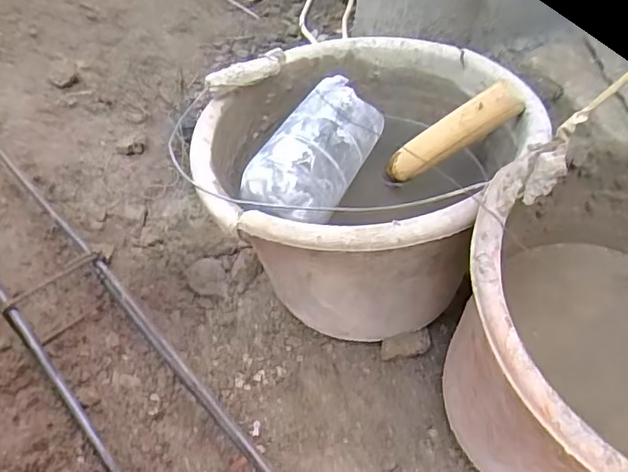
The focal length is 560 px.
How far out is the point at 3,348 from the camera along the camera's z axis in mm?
527

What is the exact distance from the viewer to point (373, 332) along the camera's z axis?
1.708 ft

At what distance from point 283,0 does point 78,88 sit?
42.1 cm

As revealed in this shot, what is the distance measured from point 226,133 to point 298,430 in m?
0.273

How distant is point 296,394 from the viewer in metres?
0.521

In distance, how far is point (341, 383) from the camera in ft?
1.736

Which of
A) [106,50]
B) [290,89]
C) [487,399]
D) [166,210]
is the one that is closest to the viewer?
[487,399]

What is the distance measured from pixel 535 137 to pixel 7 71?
80.8 centimetres

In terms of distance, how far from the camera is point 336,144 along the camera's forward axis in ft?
1.566

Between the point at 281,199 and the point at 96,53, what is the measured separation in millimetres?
641

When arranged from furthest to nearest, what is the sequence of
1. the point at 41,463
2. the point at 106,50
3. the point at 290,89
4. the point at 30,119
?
1. the point at 106,50
2. the point at 30,119
3. the point at 290,89
4. the point at 41,463

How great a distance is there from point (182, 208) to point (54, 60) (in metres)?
0.428

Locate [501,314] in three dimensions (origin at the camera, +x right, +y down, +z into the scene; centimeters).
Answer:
(10.7, 4.5, 31.7)

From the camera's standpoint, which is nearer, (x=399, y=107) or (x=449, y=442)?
(x=449, y=442)

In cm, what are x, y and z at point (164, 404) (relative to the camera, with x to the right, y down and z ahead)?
(-13.5, 15.2, 50.2)

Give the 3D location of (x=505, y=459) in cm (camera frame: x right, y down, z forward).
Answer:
(13.8, 16.0, 39.9)

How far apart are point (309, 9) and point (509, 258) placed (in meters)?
0.760

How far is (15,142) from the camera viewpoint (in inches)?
29.31

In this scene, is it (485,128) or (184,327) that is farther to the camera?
(184,327)

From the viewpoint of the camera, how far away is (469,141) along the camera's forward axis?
487 mm

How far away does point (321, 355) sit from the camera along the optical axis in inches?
21.42

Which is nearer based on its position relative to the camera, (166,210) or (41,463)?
(41,463)

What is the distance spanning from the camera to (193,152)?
1.470 feet
